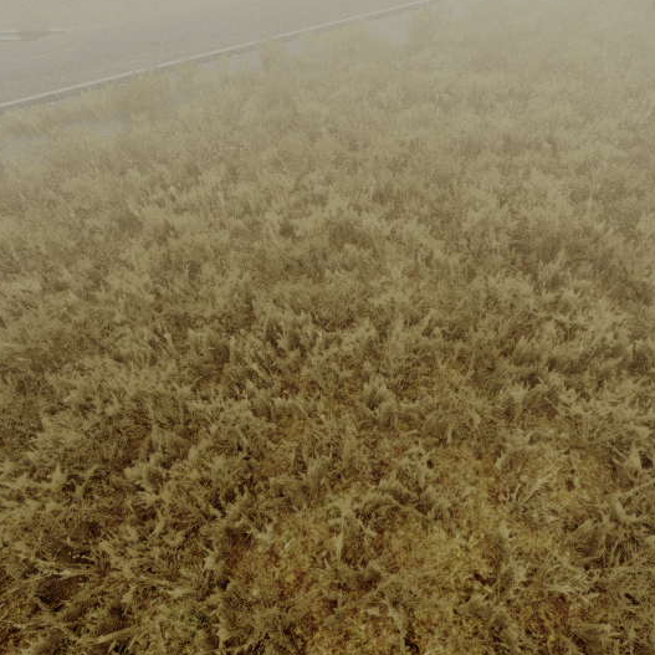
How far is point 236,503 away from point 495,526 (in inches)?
70.8

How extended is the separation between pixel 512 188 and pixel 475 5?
9.40m

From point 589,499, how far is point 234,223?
15.8ft

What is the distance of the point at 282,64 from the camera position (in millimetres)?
9586

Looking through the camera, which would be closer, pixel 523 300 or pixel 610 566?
pixel 610 566

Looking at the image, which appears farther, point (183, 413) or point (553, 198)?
point (553, 198)

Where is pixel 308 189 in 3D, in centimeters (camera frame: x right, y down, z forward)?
(-25, -194, 572)

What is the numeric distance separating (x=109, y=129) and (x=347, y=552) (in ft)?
29.9

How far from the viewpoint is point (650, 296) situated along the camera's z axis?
362 cm

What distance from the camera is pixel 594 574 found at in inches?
86.6

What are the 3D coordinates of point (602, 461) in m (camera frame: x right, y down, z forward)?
(2.09, 1.02, 2.87)

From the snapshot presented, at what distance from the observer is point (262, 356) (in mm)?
3742

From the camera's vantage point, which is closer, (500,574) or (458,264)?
(500,574)

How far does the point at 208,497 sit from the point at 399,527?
4.58ft

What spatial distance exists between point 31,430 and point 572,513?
13.8 ft

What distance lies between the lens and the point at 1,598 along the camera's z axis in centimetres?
279

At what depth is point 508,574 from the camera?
2.37 metres

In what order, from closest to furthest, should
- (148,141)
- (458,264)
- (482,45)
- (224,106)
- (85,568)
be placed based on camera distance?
(85,568), (458,264), (148,141), (224,106), (482,45)

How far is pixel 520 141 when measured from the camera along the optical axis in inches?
228

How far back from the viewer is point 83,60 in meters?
11.5

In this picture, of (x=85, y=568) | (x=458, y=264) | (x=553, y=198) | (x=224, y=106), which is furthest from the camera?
(x=224, y=106)

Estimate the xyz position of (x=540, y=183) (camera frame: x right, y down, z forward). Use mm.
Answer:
(2584, -1737, 4734)

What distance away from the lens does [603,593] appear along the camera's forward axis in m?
2.33
